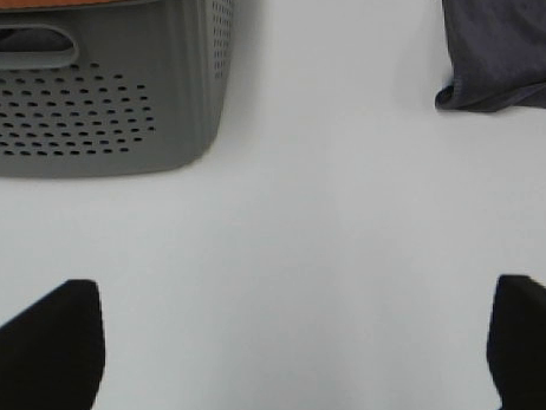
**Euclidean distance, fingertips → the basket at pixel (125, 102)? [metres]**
~0.251 m.

